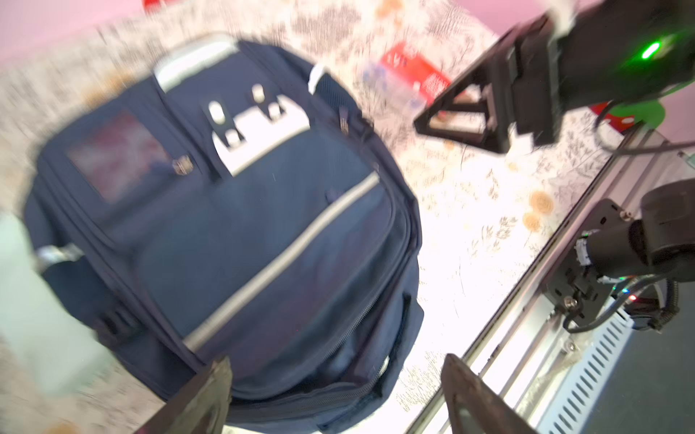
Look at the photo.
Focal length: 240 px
Query: How far forward must the end effector still travel before its fingertips draw even with the bag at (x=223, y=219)? Tell me briefly.
Result: 15.8 cm from the fingertips.
Query: how much left or right till im lined up with the bag
Tell me briefly.
Result: Best guess: 11.1 cm left.
